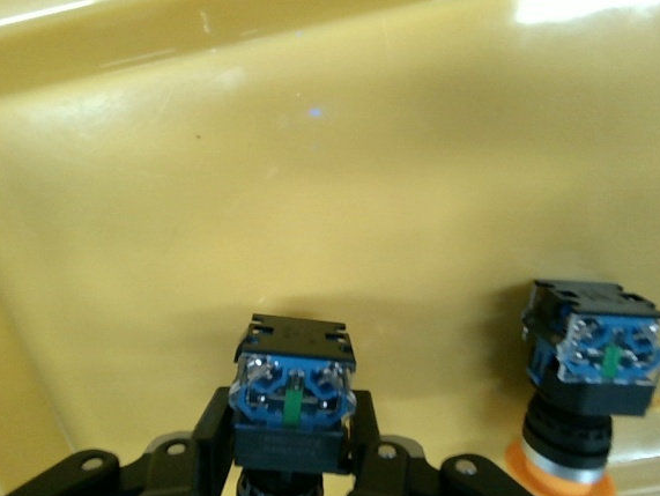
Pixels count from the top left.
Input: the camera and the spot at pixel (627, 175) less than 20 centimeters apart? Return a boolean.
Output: True
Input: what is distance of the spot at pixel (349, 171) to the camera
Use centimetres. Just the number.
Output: 15.4
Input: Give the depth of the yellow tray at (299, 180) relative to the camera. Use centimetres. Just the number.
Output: 15.5
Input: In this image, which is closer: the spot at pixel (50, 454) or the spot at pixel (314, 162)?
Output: spot at pixel (314, 162)
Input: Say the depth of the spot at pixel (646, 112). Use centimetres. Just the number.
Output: 14.7
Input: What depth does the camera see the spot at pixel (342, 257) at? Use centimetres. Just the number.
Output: 16.4
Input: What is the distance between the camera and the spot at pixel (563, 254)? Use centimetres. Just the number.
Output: 16.4
